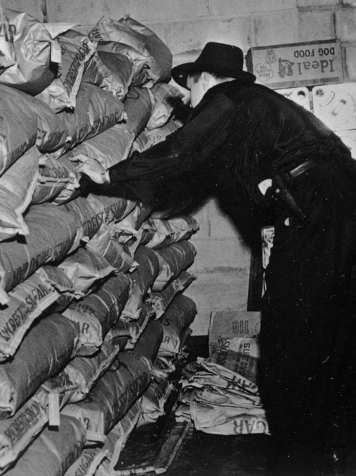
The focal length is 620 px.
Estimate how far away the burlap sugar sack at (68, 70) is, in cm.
230.9
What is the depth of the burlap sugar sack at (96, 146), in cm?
261.9
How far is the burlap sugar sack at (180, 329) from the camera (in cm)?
361.1
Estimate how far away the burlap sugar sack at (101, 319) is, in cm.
241.8
